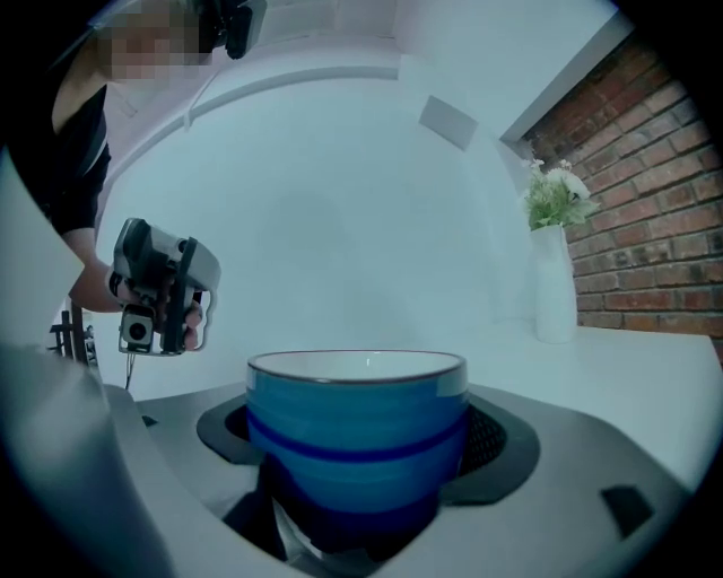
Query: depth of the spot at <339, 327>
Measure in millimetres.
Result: approximately 453mm
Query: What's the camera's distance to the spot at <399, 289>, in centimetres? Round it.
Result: approximately 47cm
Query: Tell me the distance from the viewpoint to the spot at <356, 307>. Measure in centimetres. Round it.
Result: approximately 46cm
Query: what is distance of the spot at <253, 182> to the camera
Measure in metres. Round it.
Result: approximately 0.46m
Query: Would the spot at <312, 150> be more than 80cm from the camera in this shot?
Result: no
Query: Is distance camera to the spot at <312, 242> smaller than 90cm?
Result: yes
